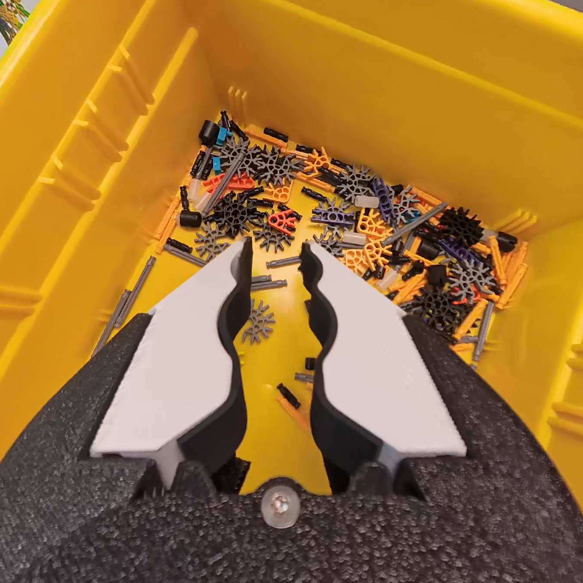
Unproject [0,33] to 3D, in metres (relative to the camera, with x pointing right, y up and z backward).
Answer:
(-0.117, 0.104, -0.134)

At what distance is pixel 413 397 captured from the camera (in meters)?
0.075

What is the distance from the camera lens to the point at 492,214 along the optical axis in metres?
0.182

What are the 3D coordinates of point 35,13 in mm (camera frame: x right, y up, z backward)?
(-72, 79, -94)

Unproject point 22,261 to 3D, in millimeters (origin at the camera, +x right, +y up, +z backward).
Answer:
(-95, 11, -120)

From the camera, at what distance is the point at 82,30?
10.5 cm

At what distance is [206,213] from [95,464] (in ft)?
0.475

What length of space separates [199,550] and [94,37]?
0.143 metres

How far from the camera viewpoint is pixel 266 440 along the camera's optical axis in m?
0.176

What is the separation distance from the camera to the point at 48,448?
0.062 meters

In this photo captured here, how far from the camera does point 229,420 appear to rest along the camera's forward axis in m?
0.070

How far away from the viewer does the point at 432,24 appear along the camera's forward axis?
0.111 meters

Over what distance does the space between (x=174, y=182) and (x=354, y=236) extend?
100 millimetres

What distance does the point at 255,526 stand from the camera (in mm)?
51

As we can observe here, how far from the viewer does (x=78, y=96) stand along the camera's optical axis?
11.3 cm
